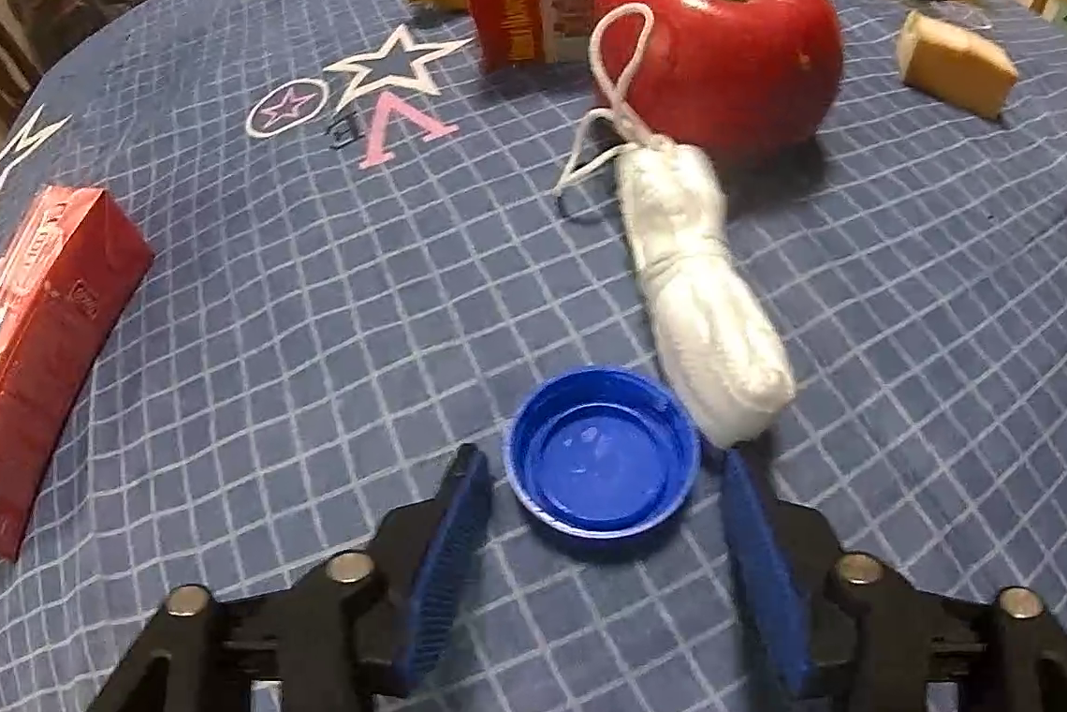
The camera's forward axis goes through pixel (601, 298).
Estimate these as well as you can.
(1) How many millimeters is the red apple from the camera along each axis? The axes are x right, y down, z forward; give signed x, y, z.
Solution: (32, -73, 145)
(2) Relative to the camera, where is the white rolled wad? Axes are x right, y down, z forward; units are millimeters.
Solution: (22, -5, 131)
